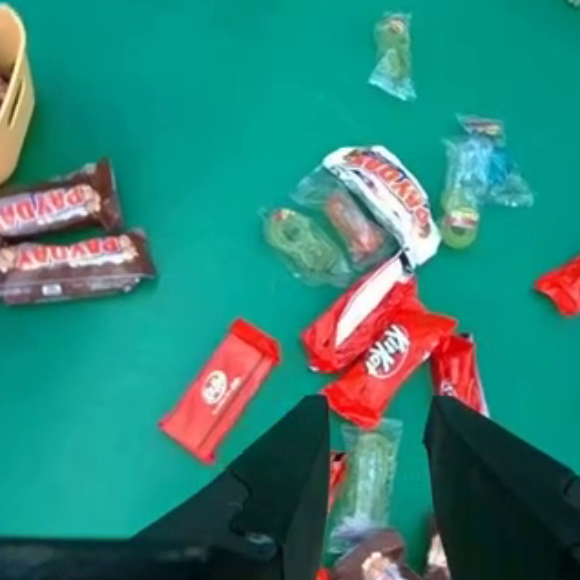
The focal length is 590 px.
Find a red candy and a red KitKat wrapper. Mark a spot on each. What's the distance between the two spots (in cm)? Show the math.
Red candy: at (360, 394), depth ≈ 35.0 cm
Red KitKat wrapper: at (210, 407), depth ≈ 33.9 cm
Offset across the image ≈ 8.7 cm
Depth offset = 35.0 − 33.9 = 1.1 cm
Straight-line distance = √(offset across the image² + depth offset²) = √(8.7² + 1.1²) = 8.8 cm
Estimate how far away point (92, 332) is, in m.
0.35
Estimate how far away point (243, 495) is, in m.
0.07
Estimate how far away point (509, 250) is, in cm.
41.4
